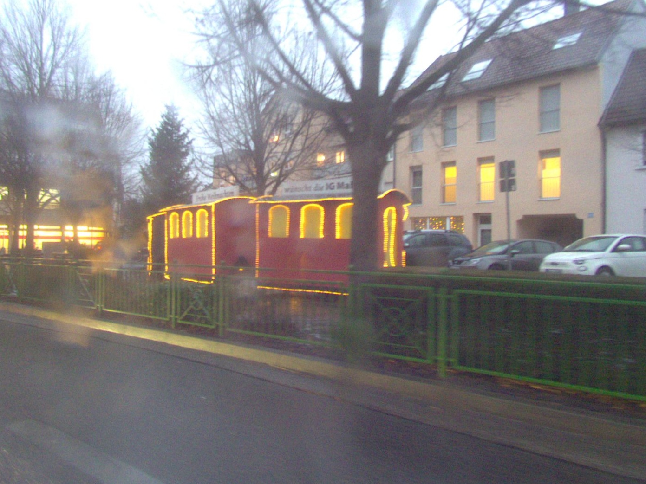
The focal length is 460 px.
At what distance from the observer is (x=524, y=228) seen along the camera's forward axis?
77.6 ft

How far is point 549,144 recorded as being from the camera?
2211 centimetres

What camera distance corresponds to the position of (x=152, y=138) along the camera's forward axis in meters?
20.3

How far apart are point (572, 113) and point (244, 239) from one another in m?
17.1

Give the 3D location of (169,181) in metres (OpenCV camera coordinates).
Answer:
(-6.89, -2.65, 20.18)

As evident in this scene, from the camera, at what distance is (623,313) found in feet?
12.6

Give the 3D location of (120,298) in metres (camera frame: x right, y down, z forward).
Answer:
(-3.50, 0.95, 7.71)

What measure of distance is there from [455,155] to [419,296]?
71.3 feet

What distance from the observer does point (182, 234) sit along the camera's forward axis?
12081 mm

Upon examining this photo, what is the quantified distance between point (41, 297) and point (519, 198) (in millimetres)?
20614

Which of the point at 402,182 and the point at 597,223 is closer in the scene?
the point at 597,223

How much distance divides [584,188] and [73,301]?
67.8ft

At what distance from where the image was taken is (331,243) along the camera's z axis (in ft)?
31.0

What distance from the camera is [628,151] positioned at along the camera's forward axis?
20.3 meters

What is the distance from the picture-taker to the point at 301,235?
9.77 m

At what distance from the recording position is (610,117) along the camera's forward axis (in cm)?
2056

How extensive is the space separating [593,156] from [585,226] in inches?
244

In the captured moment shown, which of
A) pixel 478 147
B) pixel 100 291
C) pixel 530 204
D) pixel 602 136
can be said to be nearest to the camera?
pixel 100 291

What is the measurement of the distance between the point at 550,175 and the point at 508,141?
2410 mm

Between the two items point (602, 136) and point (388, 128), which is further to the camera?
point (602, 136)

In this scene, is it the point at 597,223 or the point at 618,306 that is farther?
the point at 597,223

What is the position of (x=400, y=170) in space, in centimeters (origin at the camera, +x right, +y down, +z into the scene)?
(442, -407, 2753)

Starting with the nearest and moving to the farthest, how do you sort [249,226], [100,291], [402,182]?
1. [100,291]
2. [249,226]
3. [402,182]
